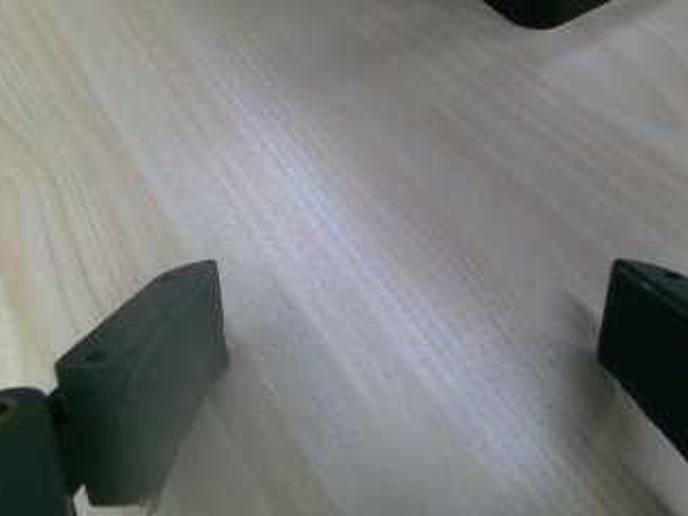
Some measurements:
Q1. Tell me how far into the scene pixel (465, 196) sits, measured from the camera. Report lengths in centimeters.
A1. 11.9 cm

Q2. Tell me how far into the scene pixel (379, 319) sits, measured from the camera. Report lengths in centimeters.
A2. 10.5 cm

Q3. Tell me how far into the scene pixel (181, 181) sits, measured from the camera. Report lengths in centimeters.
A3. 12.7 cm

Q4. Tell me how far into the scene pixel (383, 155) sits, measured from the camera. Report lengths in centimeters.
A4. 12.7 cm

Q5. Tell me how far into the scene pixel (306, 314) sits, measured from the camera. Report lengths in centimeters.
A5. 10.6 cm

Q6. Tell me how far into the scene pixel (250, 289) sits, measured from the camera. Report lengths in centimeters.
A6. 11.0 cm

